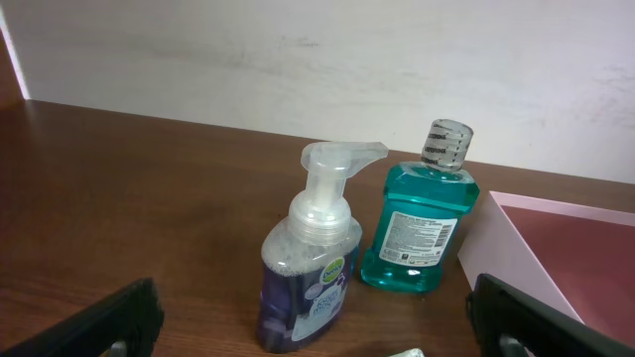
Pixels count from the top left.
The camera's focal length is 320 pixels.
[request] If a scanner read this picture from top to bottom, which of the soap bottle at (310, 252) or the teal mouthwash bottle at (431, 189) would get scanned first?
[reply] the teal mouthwash bottle
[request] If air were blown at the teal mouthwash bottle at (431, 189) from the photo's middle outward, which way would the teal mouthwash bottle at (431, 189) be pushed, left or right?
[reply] right
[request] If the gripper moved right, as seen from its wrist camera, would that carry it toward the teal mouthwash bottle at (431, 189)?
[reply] yes
